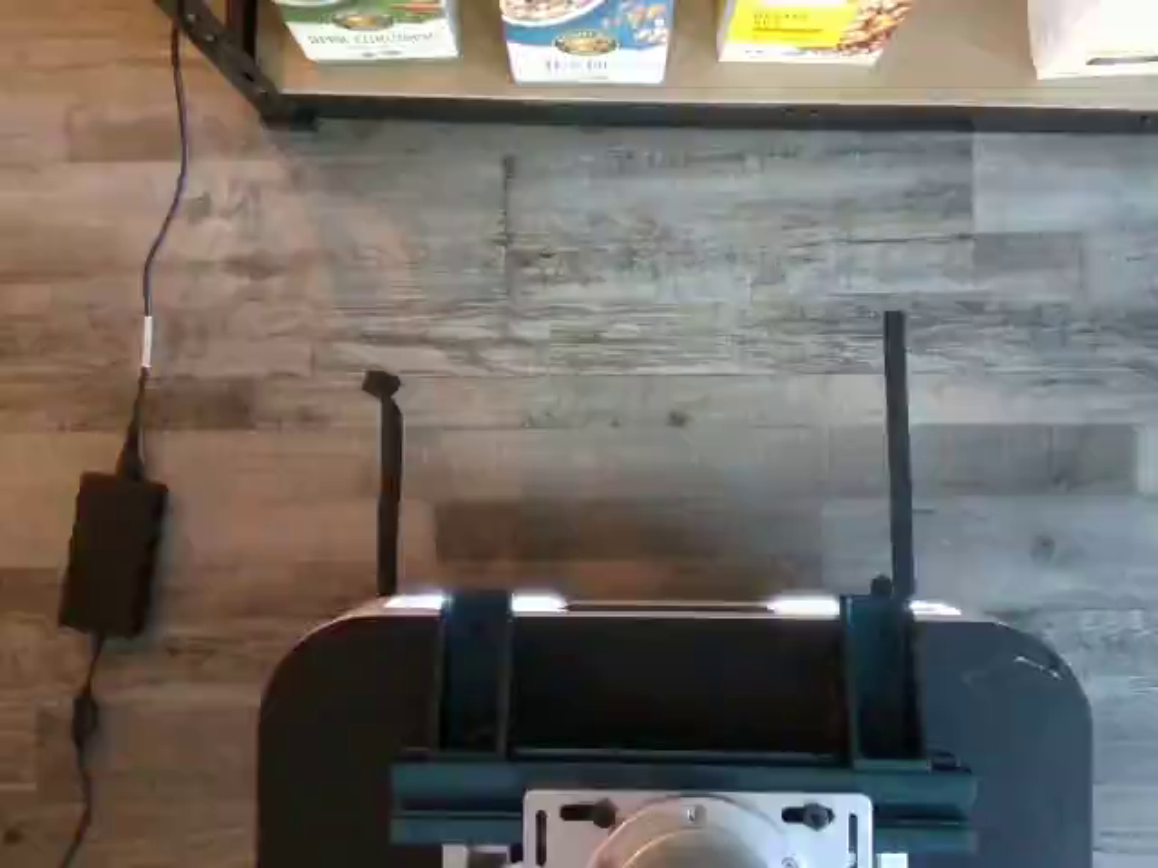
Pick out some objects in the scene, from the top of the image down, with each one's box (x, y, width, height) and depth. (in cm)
- metal-framed wooden shelf: [156, 0, 1002, 132]; 92.1 cm
- black power adapter: [58, 472, 110, 166]; 98.7 cm

